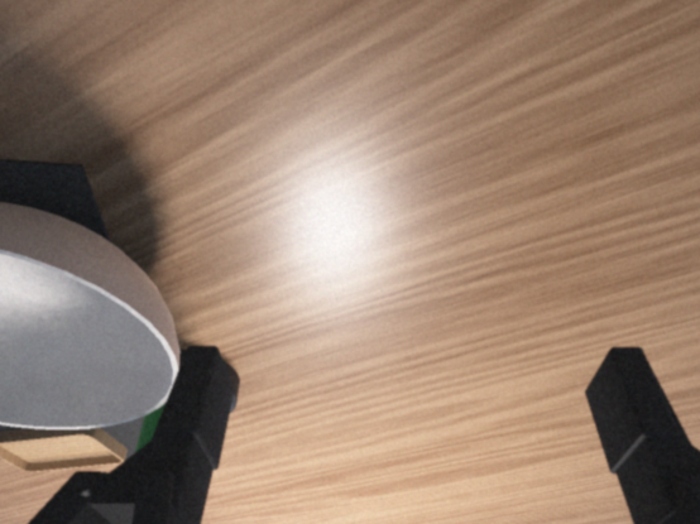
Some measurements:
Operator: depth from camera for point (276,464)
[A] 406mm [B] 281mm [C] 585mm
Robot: [C]
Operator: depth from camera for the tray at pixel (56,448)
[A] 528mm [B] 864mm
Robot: [A]
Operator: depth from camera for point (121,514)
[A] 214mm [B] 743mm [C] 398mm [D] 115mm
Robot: [D]
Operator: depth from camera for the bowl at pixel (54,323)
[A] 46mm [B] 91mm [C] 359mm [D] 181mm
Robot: [C]
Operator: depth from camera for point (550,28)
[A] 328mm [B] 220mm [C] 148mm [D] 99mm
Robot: [B]
